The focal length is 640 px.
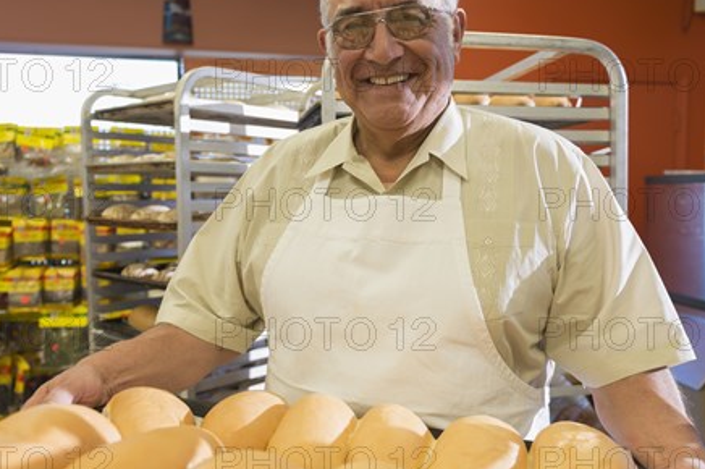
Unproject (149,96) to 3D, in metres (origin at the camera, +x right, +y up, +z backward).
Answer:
(-0.94, 0.64, -3.04)

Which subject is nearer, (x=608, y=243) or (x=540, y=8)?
(x=608, y=243)

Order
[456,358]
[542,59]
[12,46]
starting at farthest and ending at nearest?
[12,46] > [542,59] > [456,358]

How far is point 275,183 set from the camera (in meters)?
1.56

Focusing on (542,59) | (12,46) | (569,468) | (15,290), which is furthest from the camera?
(12,46)

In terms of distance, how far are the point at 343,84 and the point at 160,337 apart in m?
0.69

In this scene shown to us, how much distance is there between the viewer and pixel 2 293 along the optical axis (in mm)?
3750

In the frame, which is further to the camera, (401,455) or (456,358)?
(456,358)

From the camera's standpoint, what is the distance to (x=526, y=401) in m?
1.31

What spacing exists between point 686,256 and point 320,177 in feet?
8.57

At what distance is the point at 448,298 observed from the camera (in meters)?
1.28

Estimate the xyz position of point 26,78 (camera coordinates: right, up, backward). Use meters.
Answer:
(-2.08, 1.00, -4.19)

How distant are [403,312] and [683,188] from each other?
107 inches

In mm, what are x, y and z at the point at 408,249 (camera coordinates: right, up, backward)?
(116, -32, -1325)

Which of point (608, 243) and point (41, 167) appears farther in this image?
point (41, 167)

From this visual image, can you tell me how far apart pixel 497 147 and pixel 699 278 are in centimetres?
237

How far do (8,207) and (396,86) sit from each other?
10.6ft

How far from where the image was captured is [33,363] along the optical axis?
391 centimetres

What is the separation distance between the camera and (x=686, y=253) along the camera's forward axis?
3.33 metres

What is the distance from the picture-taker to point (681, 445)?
3.17 ft

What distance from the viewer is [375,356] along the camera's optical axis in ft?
4.23

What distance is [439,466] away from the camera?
72cm

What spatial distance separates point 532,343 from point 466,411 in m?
0.21
